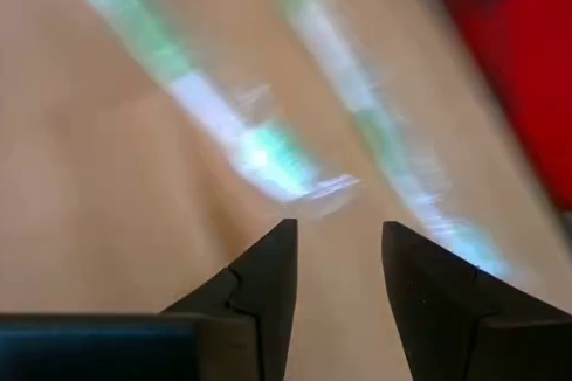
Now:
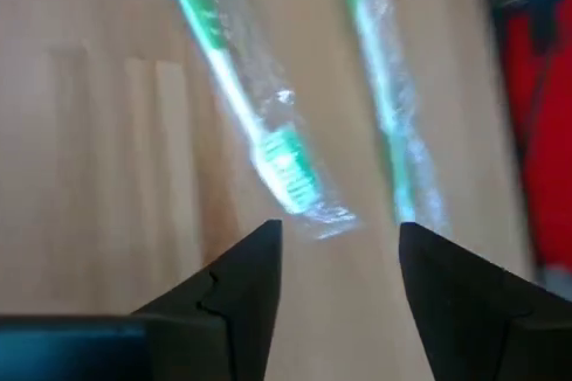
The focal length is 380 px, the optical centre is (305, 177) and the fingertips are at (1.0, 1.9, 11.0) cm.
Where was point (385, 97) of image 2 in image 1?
[352, 77]
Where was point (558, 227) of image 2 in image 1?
[568, 171]
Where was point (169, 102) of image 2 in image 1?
[157, 129]
